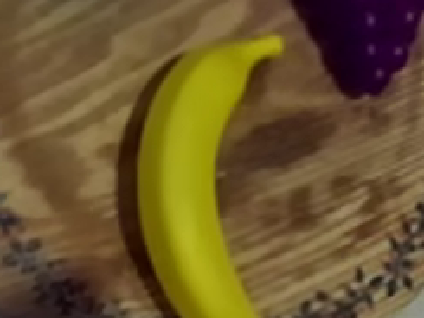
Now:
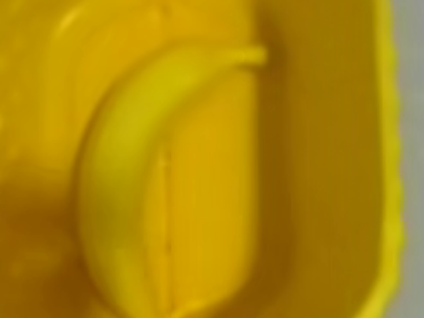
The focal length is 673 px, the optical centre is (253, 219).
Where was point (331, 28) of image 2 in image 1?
out of view
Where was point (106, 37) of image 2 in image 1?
out of view
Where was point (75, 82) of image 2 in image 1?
out of view
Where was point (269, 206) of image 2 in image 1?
out of view
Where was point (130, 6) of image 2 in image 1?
out of view
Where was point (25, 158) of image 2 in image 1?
out of view
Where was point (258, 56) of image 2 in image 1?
out of view
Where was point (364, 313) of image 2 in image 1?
out of view
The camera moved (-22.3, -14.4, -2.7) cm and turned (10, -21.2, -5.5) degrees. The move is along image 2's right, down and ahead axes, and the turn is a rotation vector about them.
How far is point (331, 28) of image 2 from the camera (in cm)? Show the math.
Match in image 1: out of view, so can't triangulate
Depth: about 27.3 cm
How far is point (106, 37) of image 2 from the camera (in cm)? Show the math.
Match in image 1: out of view, so can't triangulate
Depth: about 33.2 cm
